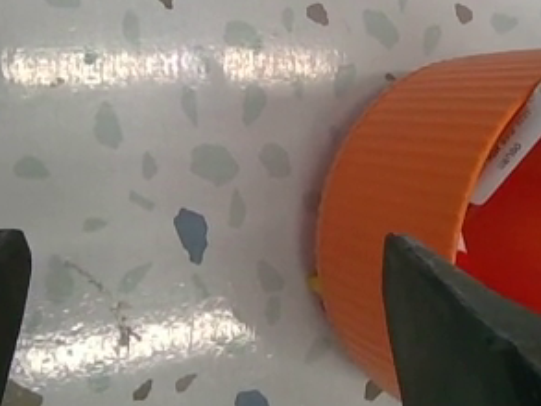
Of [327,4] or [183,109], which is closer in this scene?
[183,109]

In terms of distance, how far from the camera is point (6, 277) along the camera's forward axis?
134 millimetres

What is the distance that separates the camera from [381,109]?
0.27 metres

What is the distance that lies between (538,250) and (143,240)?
0.445 feet

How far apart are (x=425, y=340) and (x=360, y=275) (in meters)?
0.12

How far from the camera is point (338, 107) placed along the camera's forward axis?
300 mm

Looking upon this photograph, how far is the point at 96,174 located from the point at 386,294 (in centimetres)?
14.0

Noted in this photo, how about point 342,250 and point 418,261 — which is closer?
point 418,261

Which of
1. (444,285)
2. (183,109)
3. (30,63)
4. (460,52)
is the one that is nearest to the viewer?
(444,285)

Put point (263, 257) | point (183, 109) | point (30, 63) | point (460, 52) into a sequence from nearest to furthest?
point (30, 63)
point (183, 109)
point (263, 257)
point (460, 52)

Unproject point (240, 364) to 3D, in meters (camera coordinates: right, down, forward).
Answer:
(-0.012, 0.062, 0.288)

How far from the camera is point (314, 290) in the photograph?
298mm

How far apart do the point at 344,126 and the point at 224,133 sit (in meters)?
0.06

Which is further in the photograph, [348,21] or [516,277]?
[348,21]

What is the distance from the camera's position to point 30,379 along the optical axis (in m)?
0.25

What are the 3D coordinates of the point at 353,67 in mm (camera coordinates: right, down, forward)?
(35, -57, 301)

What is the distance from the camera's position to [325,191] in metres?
0.27

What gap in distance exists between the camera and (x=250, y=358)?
29.0cm

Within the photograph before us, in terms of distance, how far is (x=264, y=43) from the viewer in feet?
0.92

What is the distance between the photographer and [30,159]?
0.801ft

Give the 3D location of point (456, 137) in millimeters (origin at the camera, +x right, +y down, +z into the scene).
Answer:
(56, -20, 218)

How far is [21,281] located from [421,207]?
121mm

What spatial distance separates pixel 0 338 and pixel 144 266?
135 mm
